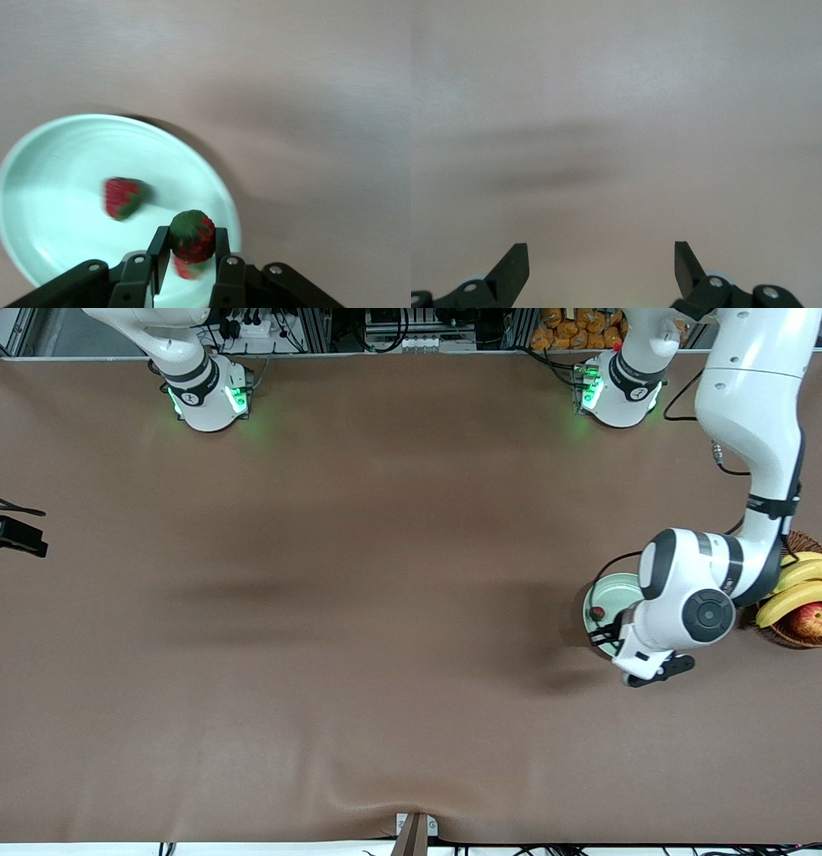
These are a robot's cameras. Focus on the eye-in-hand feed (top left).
Edge to edge, the strawberry located at (191, 235) spans 0.027 metres.
Going straight from the plate located at (45, 160) to the strawberry located at (191, 235) covers 0.145 metres.
Between the strawberry located at (191, 235) and the plate located at (45, 160), the nearer to the camera turns out to be the strawberry.
